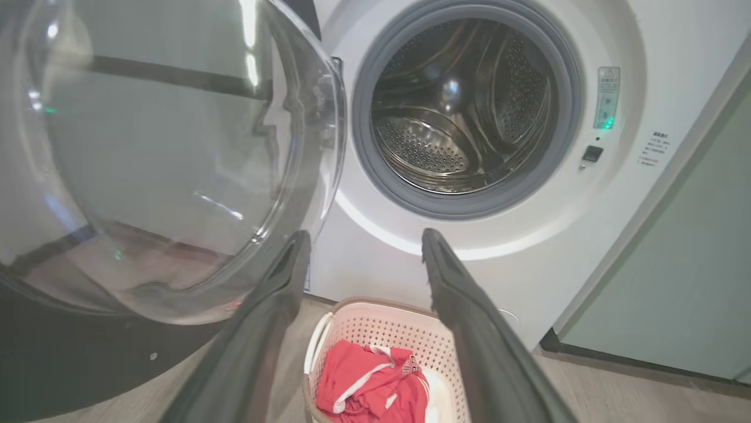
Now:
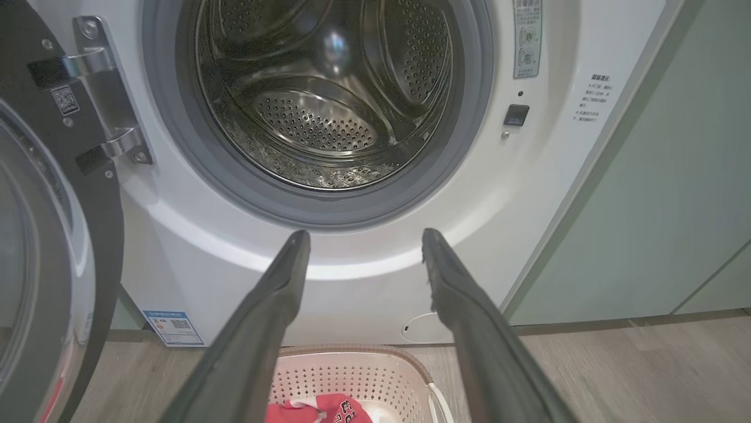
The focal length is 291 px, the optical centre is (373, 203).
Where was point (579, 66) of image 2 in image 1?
[643, 124]
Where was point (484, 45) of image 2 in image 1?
[574, 103]
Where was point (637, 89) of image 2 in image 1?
[692, 147]
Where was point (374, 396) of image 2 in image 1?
[435, 366]
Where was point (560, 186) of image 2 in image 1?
[623, 215]
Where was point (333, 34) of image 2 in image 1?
[451, 81]
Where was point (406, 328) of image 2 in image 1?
hidden
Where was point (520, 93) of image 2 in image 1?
[597, 138]
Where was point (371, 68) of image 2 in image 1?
[476, 109]
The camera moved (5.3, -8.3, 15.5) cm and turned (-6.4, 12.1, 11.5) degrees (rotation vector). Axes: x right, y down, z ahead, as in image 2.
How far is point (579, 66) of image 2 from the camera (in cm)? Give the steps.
Same point in image 1: (643, 124)
Lens distortion: too large to triangulate
Depth ~ 26.4 cm
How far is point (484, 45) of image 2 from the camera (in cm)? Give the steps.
Same point in image 1: (574, 103)
Lens distortion: small
Corrected for the turn = (574, 103) rotated by (6.4, -12.1, -11.5) degrees = (477, 47)
Parallax in x = 477 - 484 = -7 px, too small to triangulate
Depth ~ 26.6 cm
